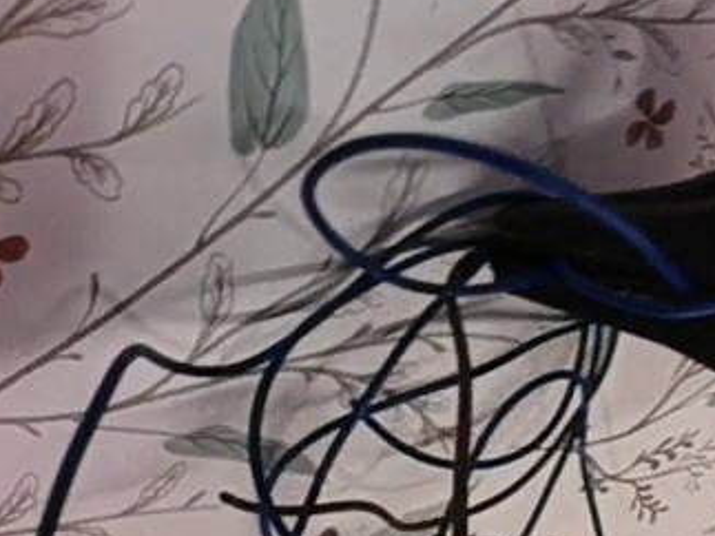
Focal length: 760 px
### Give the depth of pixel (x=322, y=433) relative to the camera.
14.3 cm

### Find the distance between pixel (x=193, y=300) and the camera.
12.1 cm

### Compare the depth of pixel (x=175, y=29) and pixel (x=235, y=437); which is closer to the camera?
Pixel (x=175, y=29)

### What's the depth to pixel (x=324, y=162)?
12.0 cm

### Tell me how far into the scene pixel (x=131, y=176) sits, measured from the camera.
10.8 cm

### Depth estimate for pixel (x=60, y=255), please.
10.8 cm

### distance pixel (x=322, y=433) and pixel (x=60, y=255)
6.1 cm

